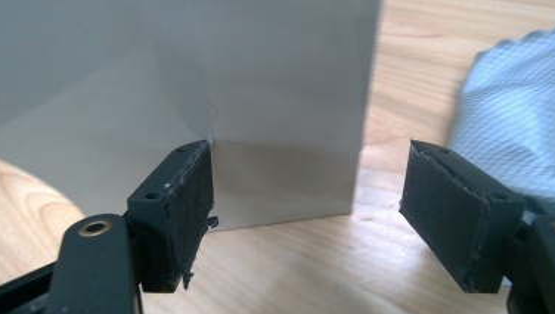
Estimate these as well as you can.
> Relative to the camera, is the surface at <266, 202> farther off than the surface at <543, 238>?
Yes.
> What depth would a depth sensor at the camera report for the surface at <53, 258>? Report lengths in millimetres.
Looks like 163 millimeters.
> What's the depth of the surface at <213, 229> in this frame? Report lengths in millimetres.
158 millimeters.
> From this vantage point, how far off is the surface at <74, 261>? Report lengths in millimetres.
That's 59 millimeters.
